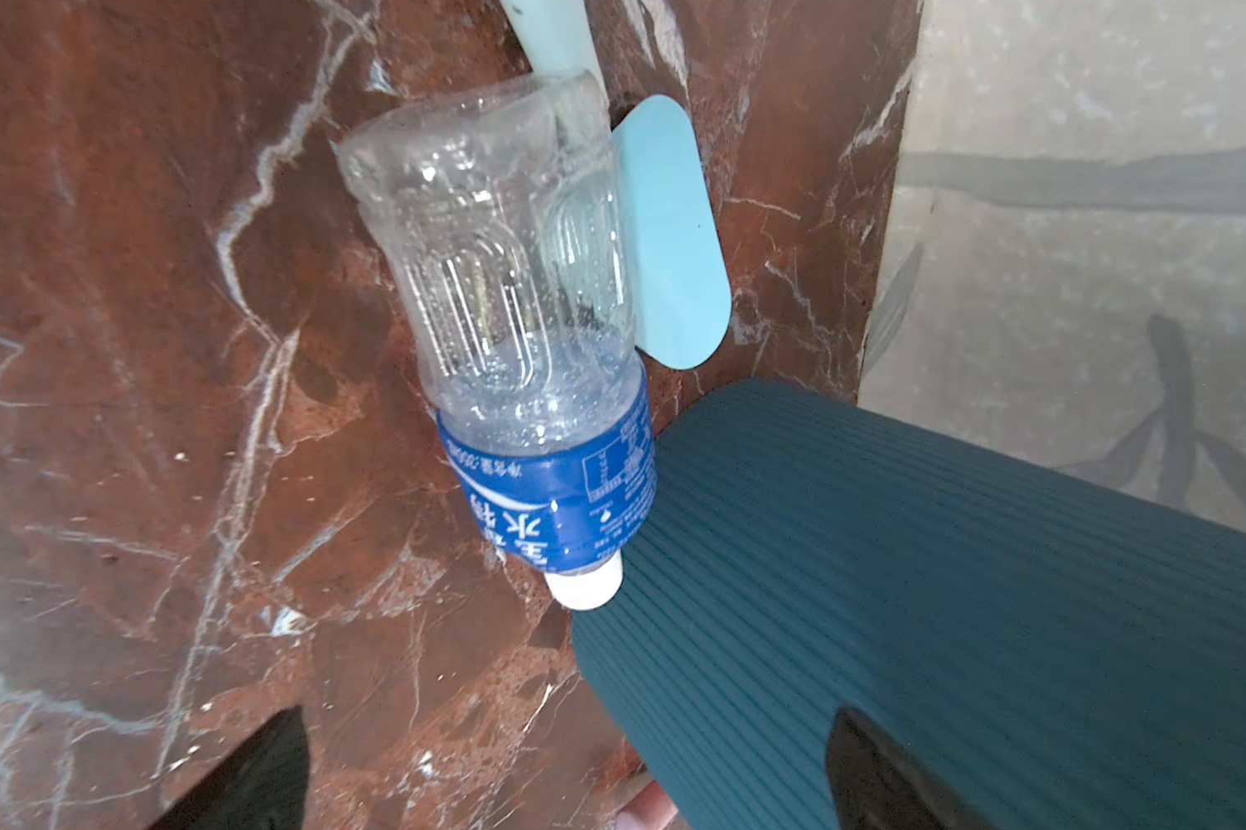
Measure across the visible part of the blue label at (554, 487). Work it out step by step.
Actual size ≈ 5.6 cm
Endpoints: (469, 503), (653, 469)
Apparent size = sqrt((653 - 469)^2 + (503 - 469)^2) = 187 px
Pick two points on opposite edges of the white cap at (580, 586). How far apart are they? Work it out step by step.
Actual size ≈ 2.7 cm
Endpoints: (552, 595), (622, 574)
Apparent size = sqrt((622 - 552)^2 + (595 - 574)^2) = 73 px
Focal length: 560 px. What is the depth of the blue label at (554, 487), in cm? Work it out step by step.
Depth = focal length * actual size / apparent size = 560 * 5.6 / 187 = 16.8 cm
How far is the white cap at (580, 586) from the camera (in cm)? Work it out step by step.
Depth = focal length * actual size / apparent size = 560 * 2.7 / 73 = 20.7 cm
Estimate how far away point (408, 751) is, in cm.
24.3
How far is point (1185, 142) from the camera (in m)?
0.253
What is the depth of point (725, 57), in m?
0.210
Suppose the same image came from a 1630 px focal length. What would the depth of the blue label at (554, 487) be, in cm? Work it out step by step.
Depth = focal length * actual size / apparent size = 1630 * 5.6 / 187 = 48.8 cm
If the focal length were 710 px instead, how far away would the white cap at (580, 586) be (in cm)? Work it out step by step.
Depth = focal length * actual size / apparent size = 710 * 2.7 / 73 = 26.3 cm
